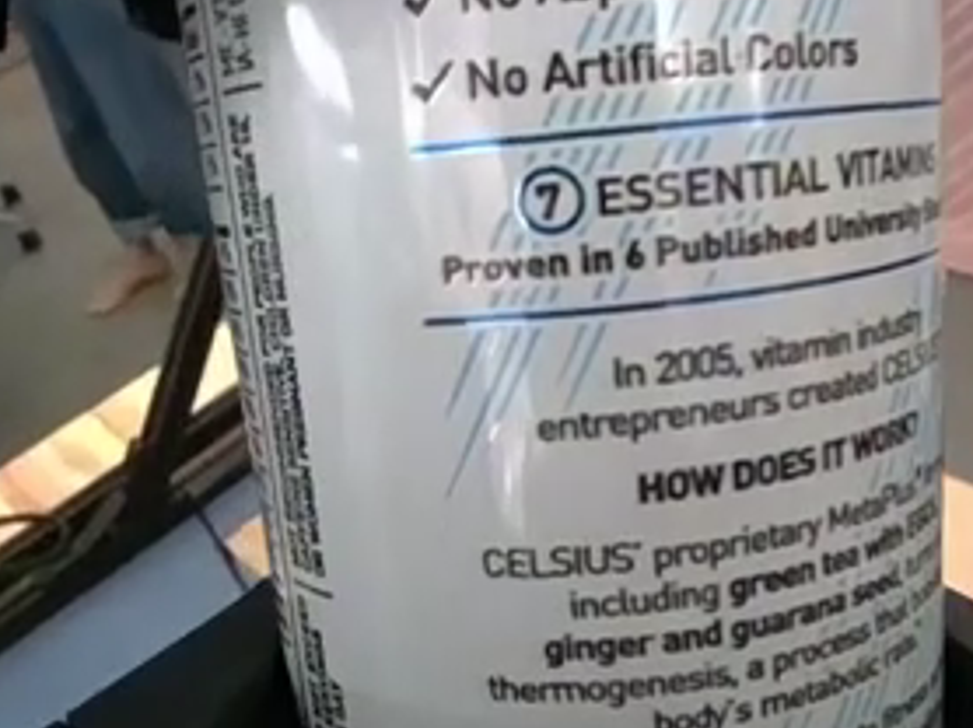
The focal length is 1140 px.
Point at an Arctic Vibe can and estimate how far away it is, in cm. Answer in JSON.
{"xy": [558, 8], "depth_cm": 6.6}
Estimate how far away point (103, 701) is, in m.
0.079
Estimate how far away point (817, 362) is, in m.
0.073
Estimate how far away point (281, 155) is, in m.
0.074
